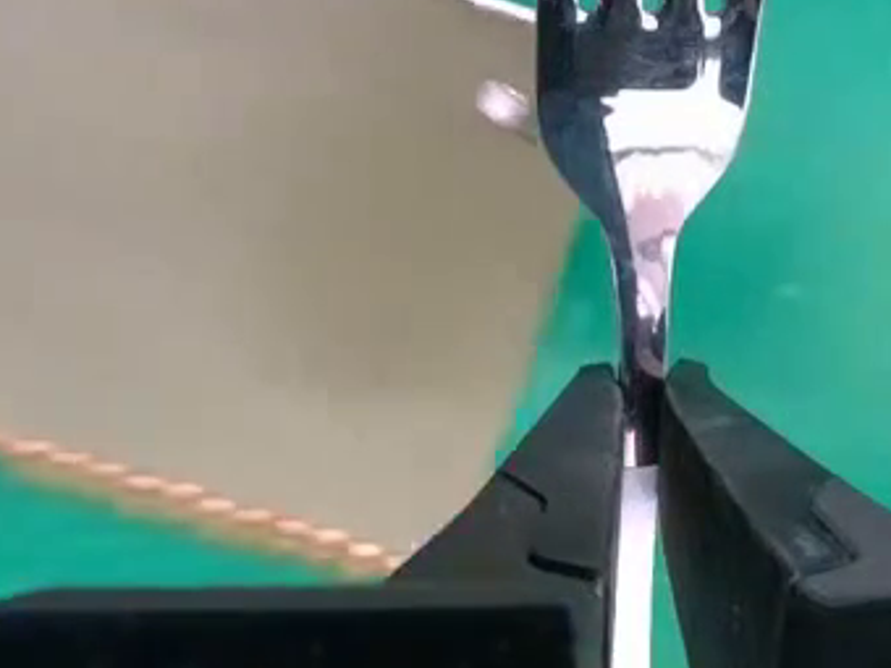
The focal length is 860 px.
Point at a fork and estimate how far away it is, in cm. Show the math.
Location: (645, 74)
Opposite edges: (534, 101), (738, 137)
Size in pixels = √((738 - 534)² + (137 - 101)²) = 207 px
Actual size ≈ 2.5 cm
Depth = focal length · actual size / size in pixels = 860 · 2.5 / 207 = 10.4 cm
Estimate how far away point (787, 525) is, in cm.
6.6
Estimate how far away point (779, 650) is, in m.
0.062
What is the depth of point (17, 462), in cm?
15.5
